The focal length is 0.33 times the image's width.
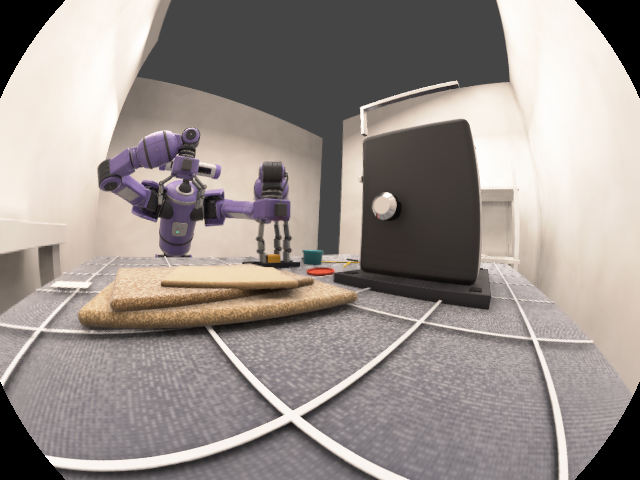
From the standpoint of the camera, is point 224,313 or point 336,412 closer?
point 336,412

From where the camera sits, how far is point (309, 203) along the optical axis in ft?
10.446

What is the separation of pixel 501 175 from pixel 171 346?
2.263m

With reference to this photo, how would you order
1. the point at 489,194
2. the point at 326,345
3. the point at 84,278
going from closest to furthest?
the point at 326,345 < the point at 84,278 < the point at 489,194

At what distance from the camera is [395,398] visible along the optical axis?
10.5 cm

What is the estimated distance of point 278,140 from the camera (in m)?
2.708

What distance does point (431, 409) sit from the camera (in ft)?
0.287

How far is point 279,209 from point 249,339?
1.380 ft

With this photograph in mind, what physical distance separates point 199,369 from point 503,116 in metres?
2.549

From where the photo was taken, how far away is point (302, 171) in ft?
10.020

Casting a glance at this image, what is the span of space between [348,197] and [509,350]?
2579 mm

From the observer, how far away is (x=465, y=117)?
1.539 meters

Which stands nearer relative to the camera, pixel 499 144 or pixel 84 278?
pixel 84 278

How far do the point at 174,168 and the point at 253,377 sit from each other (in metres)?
0.677

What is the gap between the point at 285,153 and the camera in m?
2.811

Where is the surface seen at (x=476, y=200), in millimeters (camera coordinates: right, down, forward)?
(293, -74, 315)

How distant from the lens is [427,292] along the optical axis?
0.333 m

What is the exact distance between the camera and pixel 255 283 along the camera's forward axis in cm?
24.9

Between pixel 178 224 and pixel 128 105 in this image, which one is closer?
pixel 178 224

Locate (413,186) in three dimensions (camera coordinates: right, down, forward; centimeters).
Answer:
(19.7, -11.3, 40.5)

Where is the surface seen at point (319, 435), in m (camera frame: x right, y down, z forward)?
(0.000, 0.096, 0.072)

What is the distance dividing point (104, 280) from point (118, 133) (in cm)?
222.5

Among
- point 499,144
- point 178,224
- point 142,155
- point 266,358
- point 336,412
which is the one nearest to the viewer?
point 336,412
